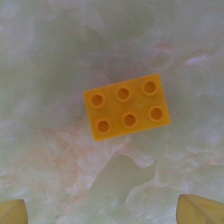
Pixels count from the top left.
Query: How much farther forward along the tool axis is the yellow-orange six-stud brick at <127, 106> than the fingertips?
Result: approximately 5.8 centimeters
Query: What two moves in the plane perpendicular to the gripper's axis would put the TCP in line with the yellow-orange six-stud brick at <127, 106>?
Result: right: 1.7 centimeters and up: 2.2 centimeters
